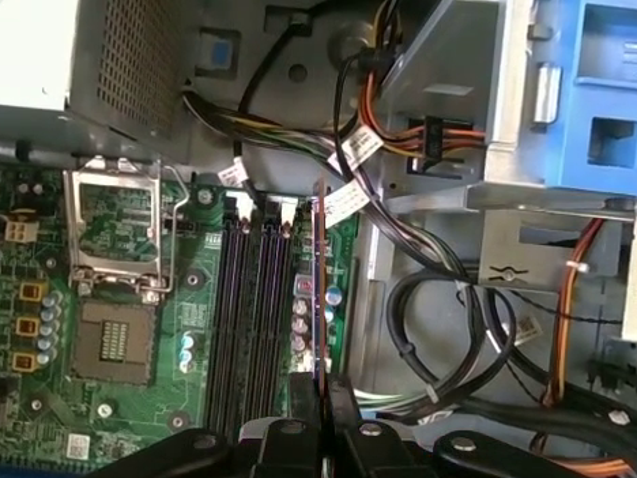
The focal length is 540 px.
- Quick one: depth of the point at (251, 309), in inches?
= 10.7
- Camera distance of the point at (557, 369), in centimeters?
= 23.8
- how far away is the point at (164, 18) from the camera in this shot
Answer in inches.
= 8.3
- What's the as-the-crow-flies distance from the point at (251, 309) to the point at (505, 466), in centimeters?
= 18.5
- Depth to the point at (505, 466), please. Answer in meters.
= 0.101
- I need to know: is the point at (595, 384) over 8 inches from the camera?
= Yes
